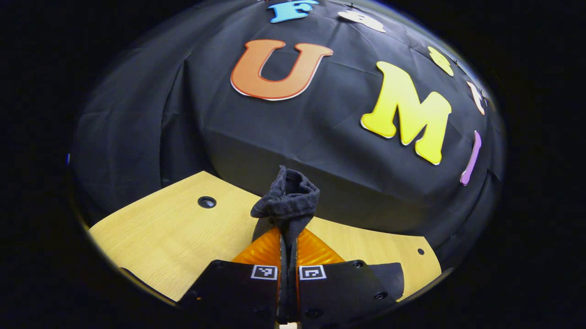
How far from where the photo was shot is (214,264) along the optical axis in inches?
2.30

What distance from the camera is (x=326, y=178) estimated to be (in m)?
0.41

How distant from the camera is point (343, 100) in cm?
33.5

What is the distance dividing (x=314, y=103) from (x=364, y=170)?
0.835 feet

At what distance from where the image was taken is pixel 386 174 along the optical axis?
14.58 inches

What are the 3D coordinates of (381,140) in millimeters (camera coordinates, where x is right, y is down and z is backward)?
(252, -89, -349)

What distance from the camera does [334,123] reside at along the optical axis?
35.8cm

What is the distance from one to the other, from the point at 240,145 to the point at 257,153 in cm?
6.1

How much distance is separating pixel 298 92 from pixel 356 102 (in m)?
0.16

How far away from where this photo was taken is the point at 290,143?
0.39 meters

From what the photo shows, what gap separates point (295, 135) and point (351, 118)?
163 millimetres

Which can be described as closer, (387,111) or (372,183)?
(387,111)

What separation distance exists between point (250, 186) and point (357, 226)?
414 millimetres

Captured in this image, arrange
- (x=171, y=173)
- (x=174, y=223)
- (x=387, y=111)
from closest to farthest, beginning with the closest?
(x=174, y=223) < (x=387, y=111) < (x=171, y=173)

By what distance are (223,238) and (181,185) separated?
0.25m

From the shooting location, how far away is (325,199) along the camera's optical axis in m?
0.43

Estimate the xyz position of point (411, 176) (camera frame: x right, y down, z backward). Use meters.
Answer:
(0.383, 0.029, -0.352)

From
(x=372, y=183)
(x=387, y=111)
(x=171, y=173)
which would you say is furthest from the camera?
(x=171, y=173)

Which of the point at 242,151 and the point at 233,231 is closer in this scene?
the point at 233,231

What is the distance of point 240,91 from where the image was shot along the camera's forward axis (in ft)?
1.19

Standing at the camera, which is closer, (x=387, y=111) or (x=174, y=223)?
(x=174, y=223)

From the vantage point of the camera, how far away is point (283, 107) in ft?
1.20

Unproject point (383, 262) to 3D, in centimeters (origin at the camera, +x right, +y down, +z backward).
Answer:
(28.5, 33.2, -29.2)
